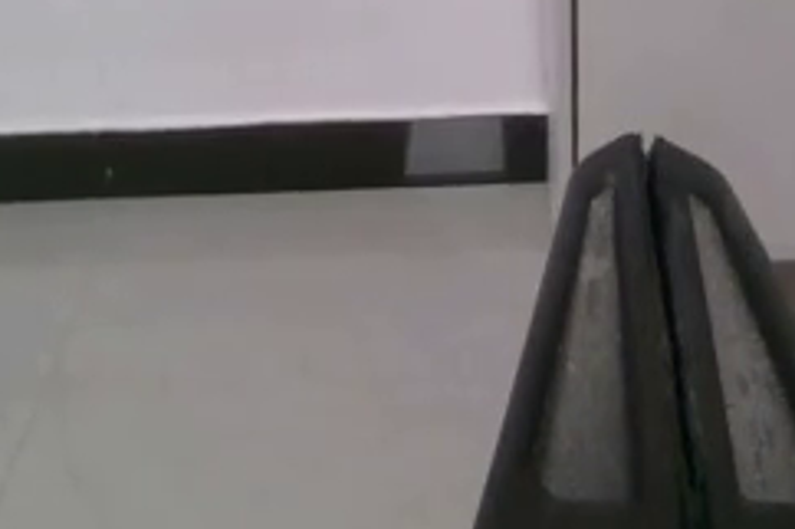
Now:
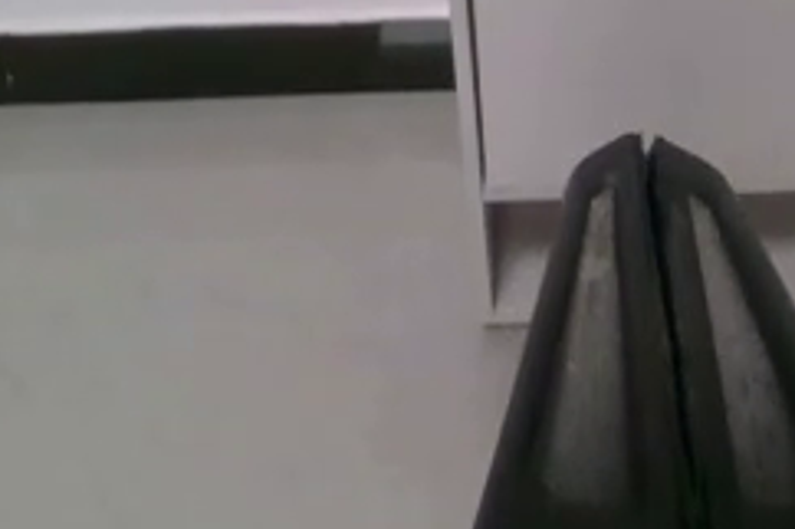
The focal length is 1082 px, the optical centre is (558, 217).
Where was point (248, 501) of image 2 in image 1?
out of view
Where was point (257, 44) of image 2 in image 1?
[345, 139]
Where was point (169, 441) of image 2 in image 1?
[271, 504]
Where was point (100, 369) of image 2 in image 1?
[202, 437]
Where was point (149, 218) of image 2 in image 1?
[244, 299]
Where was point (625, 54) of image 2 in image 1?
[712, 126]
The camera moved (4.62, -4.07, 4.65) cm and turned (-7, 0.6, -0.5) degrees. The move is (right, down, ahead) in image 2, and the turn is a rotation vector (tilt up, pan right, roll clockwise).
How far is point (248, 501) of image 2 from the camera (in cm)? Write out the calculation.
Same point in image 1: out of view, so can't triangulate
Estimated depth ≈ 64.6 cm
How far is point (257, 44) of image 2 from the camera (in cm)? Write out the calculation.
Same point in image 1: (345, 139)
Lens distortion: small
Corrected for the turn = (345, 139) rotated by (7, -0.6, 0.5) degrees = (331, 2)
Parallax in x = 331 − 257 = 74 px
Pixels from centre = 331 − 558 = -227 px
Depth = (focal length × move right − pixels from centre × move ahead) / parallax = (1082 × 4.62 − (-227) × 4.65) / 74 = (4998.84 − (-1055.55)) / 74 = 6054.39 / 74 = 81.8 cm
